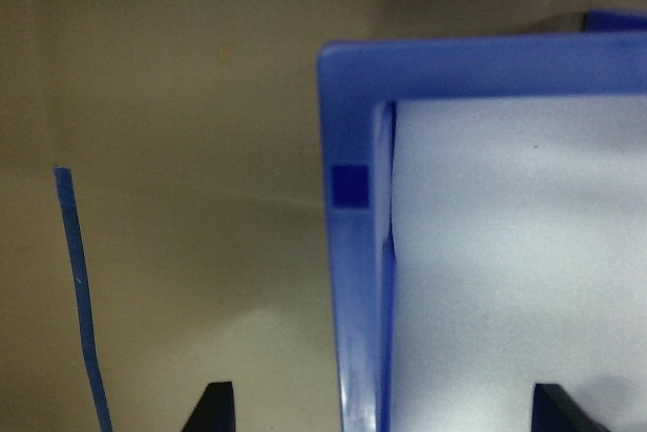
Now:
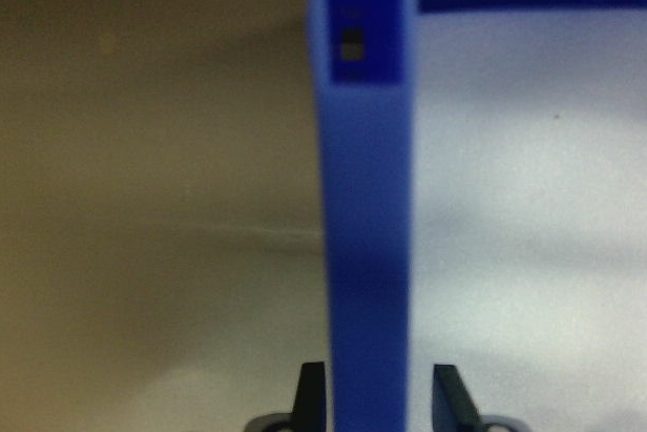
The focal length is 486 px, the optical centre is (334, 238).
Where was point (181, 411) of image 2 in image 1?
[259, 342]
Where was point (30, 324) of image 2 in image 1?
[153, 268]
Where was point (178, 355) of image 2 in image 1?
[260, 301]
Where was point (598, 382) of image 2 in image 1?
[586, 350]
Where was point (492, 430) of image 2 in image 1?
on the gripper
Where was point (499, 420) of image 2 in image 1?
on the gripper
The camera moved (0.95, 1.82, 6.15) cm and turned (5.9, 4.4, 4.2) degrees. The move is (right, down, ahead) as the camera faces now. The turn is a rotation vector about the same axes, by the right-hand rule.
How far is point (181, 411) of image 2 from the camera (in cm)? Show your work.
Match in image 1: (259, 342)
Lens distortion: small
With the camera's turn undone = (259, 342) rotated by (-5.9, -4.4, -4.2) degrees = (228, 405)
Disparity in x = 228 - 181 = 47 px
Pixels from centre = 228 - 334 = -106 px
Depth = (focal length · move right - pixels from centre · move ahead) / disparity = (486 · 0.95 - (-106) · 6.15) / 47 = (461.7 - (-651.9)) / 47 = 1113.6 / 47 = 23.7 cm
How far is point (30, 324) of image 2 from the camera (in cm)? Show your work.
Match in image 1: (153, 268)
Lens distortion: small
With the camera's turn undone = (153, 268) rotated by (-5.9, -4.4, -4.2) degrees = (111, 336)
Disparity in x = 111 - 30 = 81 px
Pixels from centre = 111 - 334 = -223 px
Depth = (focal length · move right - pixels from centre · move ahead) / disparity = (486 · 0.95 - (-223) · 6.15) / 81 = (461.7 - (-1371.45)) / 81 = 1833.15 / 81 = 22.6 cm
